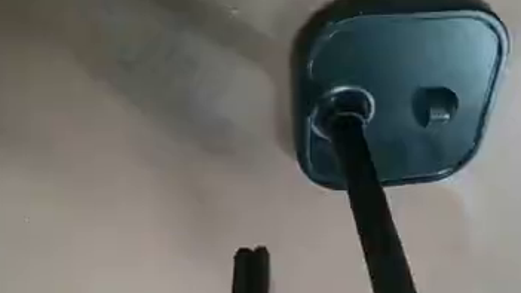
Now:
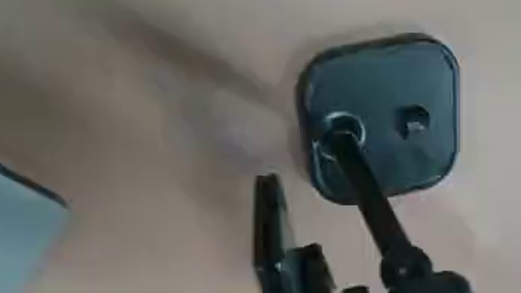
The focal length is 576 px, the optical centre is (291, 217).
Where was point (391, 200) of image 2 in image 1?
[387, 191]
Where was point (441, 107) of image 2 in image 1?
[473, 94]
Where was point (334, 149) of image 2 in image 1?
[332, 131]
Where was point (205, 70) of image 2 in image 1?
[178, 3]
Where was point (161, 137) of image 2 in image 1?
[111, 83]
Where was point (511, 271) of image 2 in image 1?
[502, 272]
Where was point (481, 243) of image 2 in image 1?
[478, 241]
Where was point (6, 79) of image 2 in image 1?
out of view
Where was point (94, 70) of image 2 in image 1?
out of view
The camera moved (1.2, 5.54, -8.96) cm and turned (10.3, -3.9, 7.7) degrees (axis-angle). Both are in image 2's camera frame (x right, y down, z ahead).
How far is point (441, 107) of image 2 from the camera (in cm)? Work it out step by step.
Same point in image 1: (473, 94)
Lens distortion: small
Without the rotation = (473, 94) rotated by (-10.3, 3.9, -7.7) degrees = (500, 172)
Disparity in y = 172 - 107 = 65 px
Pixels from centre = 172 - 217 = -45 px
Depth = (focal length * move down - pixels from centre * move ahead) / disparity = (576 * 5.54 - (-45) * (-8.96)) / 65 = (3191.04 - 403.2) / 65 = 2787.84 / 65 = 42.9 cm
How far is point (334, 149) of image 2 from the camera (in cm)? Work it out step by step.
Same point in image 1: (332, 131)
Lens distortion: small
Without the rotation = (332, 131) rotated by (-10.3, 3.9, -7.7) degrees = (366, 227)
Disparity in y = 227 - 149 = 78 px
Pixels from centre = 227 - 217 = 10 px
Depth = (focal length * move down - pixels from centre * move ahead) / disparity = (576 * 5.54 - 10 * (-8.96)) / 78 = (3191.04 - (-89.6)) / 78 = 3280.64 / 78 = 42.1 cm
